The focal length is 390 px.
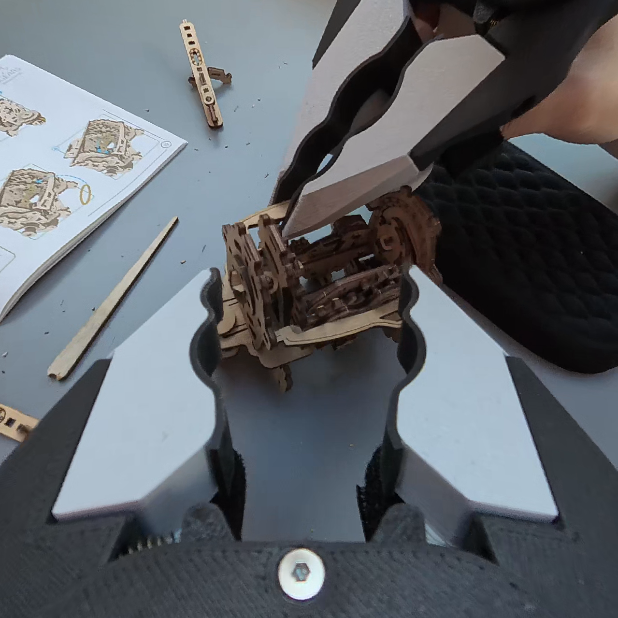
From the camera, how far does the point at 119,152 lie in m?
0.241

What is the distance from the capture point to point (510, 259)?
22.6cm

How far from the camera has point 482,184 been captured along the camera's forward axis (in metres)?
0.252

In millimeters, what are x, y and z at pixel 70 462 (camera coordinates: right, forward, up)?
(-42, 69, -27)

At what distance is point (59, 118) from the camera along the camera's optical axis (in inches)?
9.70

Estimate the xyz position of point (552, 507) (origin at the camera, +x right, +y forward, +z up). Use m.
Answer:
(0.038, 0.061, -0.031)

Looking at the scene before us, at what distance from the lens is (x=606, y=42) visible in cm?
14.6

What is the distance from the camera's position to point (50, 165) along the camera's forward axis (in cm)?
22.8

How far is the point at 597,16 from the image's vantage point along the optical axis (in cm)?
11.1

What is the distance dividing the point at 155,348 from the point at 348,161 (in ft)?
0.326

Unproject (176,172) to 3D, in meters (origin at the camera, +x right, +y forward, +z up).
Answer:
(-0.082, 0.242, 0.085)

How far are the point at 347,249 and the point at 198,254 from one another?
92 mm

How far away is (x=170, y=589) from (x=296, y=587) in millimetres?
16

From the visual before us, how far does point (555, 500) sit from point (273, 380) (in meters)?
0.143

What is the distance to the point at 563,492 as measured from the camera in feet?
0.207

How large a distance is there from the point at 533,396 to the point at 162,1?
0.400 m

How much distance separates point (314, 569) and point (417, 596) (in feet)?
0.044

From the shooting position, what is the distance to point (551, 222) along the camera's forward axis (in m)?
0.245
